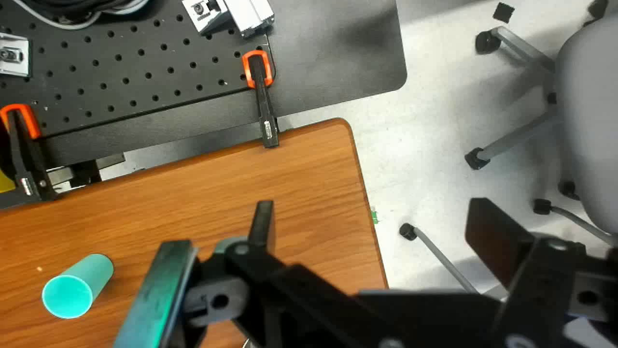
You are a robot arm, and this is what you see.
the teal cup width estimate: 4.9cm
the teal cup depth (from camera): 39.7cm
